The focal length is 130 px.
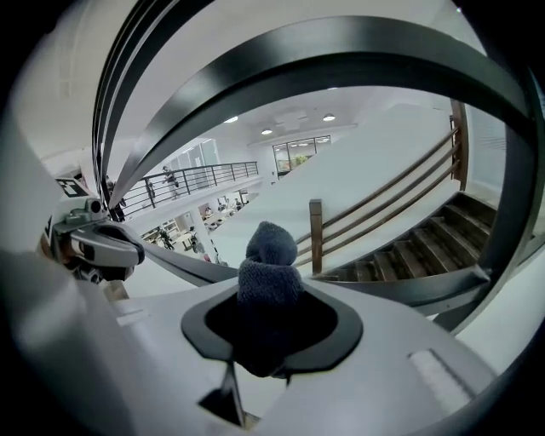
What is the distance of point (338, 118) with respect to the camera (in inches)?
205.31

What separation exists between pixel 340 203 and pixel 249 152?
7455 mm

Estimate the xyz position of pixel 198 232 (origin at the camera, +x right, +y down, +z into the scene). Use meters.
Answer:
(-2.703, 0.634, 4.081)

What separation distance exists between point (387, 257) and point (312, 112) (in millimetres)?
6740

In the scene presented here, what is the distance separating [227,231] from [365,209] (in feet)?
7.244

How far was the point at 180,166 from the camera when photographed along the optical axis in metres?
6.093

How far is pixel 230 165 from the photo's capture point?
5755 mm

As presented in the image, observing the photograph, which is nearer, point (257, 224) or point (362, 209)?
point (362, 209)

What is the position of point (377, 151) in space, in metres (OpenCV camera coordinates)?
(1.069, -0.663, 1.070)

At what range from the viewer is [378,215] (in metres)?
1.272

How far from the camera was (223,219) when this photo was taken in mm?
5378

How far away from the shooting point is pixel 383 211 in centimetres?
123.3

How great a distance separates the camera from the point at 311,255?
1821mm

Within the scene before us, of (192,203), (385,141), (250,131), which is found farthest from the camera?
(250,131)

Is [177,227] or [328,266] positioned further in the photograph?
[177,227]

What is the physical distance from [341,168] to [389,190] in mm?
607

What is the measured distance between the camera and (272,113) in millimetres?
5353

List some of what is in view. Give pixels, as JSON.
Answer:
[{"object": "cloth", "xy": [270, 255]}]
